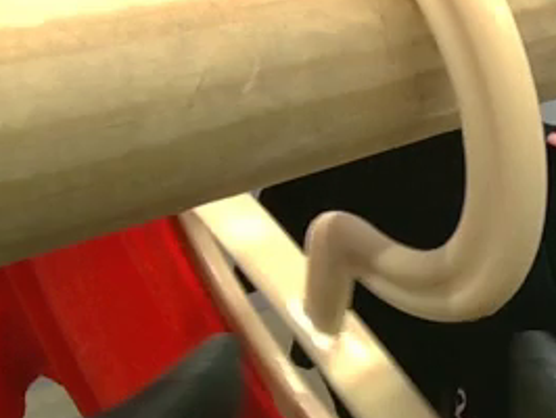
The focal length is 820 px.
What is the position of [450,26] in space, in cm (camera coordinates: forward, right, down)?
(7.1, 1.5, -1.6)

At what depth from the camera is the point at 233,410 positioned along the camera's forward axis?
0.14m

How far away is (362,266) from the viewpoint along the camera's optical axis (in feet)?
0.38

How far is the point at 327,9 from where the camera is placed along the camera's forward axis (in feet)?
0.24

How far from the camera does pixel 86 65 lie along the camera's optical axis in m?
0.07

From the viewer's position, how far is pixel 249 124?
0.07 meters

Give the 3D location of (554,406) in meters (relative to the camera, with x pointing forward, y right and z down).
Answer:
(0.103, 0.036, 0.026)

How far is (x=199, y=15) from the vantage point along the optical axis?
2.78 inches

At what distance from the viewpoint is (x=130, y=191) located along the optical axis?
7.4cm

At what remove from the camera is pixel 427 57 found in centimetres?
8.0

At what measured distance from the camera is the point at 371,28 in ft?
0.25
